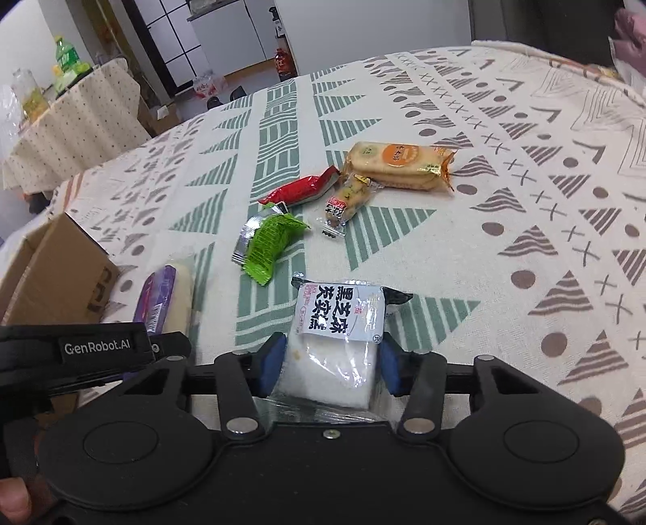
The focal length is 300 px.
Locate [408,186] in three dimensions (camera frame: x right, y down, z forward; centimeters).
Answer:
(6.1, -6.3, 23.0)

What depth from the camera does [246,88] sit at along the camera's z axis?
1.927 metres

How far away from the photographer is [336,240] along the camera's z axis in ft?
0.713

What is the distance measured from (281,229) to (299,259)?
0.026m

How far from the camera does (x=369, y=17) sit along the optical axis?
1048 millimetres

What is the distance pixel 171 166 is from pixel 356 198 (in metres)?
0.334

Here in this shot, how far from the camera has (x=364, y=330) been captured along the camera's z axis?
0.127 meters

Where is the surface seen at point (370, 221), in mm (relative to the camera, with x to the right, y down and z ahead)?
(29, -32, 222)

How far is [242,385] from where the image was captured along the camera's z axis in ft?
0.241

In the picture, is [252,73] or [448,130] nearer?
[448,130]

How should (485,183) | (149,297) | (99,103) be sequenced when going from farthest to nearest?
1. (99,103)
2. (485,183)
3. (149,297)

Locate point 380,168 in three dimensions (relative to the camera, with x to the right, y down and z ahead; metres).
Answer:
(0.039, -0.078, 0.231)

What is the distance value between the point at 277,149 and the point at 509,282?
286 millimetres

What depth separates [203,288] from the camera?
0.223 metres

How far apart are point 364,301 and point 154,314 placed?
134 mm

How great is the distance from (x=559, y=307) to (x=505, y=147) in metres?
0.175

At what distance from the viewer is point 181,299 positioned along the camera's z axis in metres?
0.187

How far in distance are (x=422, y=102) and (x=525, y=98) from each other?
14.0 cm

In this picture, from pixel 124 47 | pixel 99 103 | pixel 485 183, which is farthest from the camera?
pixel 124 47

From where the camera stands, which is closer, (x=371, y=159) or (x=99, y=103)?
(x=371, y=159)

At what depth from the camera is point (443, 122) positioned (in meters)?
0.285

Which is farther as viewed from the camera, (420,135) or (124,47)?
(124,47)

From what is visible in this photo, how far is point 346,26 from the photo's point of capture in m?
1.085
